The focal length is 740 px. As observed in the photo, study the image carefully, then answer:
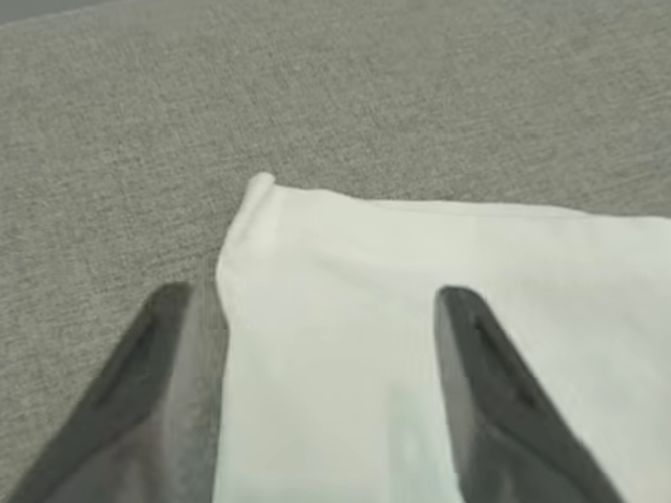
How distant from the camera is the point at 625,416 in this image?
0.528ft

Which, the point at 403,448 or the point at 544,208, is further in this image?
the point at 544,208

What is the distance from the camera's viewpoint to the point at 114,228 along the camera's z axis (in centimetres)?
17.4

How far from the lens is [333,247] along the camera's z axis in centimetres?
17.5

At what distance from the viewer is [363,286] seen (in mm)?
173

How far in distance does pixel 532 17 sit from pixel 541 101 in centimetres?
3.7

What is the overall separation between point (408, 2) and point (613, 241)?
0.342ft

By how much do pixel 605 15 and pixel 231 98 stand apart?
4.88 inches

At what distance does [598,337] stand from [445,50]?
0.323 ft

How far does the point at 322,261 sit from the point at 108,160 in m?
0.062

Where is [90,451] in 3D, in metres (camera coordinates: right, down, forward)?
(-0.026, 0.021, 0.075)

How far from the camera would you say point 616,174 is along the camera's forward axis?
0.201 meters

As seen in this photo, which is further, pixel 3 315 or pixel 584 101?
pixel 584 101

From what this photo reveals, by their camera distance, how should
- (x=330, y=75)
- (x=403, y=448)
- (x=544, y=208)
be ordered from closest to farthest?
(x=403, y=448) < (x=544, y=208) < (x=330, y=75)

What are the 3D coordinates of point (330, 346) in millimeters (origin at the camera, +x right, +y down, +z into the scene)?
(-1, 21, 165)

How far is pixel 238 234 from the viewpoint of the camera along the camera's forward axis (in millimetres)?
171

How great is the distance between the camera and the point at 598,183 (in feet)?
0.651

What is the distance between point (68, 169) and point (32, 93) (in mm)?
31

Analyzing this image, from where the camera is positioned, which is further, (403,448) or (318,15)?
(318,15)

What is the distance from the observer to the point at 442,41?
0.222m

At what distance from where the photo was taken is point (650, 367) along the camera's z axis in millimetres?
164

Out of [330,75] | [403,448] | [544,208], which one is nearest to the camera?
[403,448]

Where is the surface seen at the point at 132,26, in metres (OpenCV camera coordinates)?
(-0.061, -0.068, 0.217)
